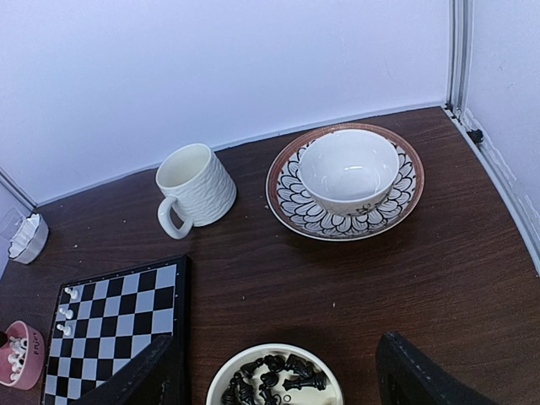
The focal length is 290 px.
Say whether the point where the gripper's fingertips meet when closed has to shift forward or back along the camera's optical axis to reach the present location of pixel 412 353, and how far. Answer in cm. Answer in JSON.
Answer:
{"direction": "back", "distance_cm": 1.8}

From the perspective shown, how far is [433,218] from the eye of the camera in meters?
0.32

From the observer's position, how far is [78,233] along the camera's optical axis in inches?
20.18

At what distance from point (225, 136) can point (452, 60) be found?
0.46 meters

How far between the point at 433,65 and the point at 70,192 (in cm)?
92.2

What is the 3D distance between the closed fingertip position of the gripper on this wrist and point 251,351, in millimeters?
179

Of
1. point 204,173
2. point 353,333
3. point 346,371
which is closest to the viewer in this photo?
point 346,371

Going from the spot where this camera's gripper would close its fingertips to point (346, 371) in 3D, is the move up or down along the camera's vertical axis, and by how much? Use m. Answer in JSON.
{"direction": "down", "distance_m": 0.113}

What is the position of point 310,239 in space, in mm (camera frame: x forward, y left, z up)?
(354, -45, -48)

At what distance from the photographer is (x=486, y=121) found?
389 mm

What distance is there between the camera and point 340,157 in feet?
1.17

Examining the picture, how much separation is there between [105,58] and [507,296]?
0.69 meters

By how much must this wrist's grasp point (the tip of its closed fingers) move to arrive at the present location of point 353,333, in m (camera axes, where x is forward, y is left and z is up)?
(0.172, -0.079, -0.082)

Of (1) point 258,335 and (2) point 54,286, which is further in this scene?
(2) point 54,286

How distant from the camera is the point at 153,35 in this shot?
391 millimetres

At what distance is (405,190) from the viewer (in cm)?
33.1

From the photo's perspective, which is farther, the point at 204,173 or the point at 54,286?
the point at 54,286

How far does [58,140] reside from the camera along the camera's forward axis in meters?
0.54

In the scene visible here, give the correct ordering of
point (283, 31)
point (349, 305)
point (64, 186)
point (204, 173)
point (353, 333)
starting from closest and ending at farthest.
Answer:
1. point (353, 333)
2. point (349, 305)
3. point (204, 173)
4. point (283, 31)
5. point (64, 186)

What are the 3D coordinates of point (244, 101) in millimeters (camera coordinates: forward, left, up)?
(493, 54, 178)

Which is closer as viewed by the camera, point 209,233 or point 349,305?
point 349,305

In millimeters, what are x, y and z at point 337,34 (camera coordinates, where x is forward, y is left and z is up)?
(396, -100, 265)

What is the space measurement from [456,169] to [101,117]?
2.139ft

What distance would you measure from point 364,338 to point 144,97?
52.3cm

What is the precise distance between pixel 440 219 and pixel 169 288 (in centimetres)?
35.7

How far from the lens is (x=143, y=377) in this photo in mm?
66

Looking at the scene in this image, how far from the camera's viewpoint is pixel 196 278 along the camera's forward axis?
36.4cm
